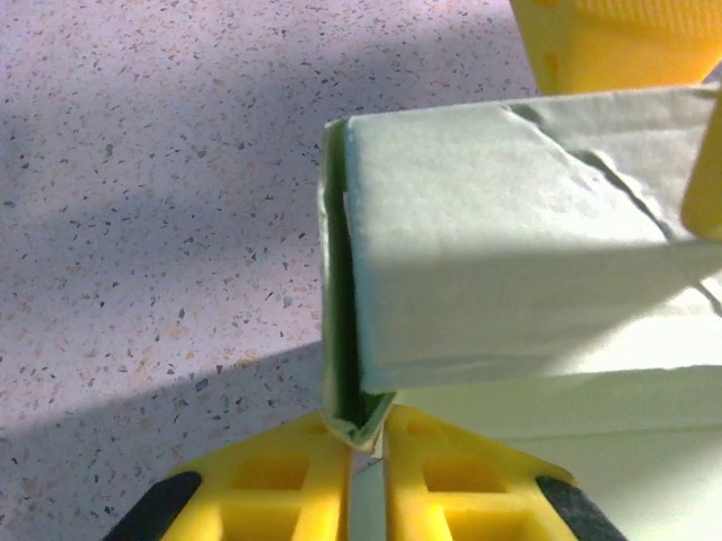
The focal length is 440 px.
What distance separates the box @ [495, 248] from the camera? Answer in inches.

2.0 inches.

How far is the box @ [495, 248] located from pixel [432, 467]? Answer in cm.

approx 3.8 centimeters

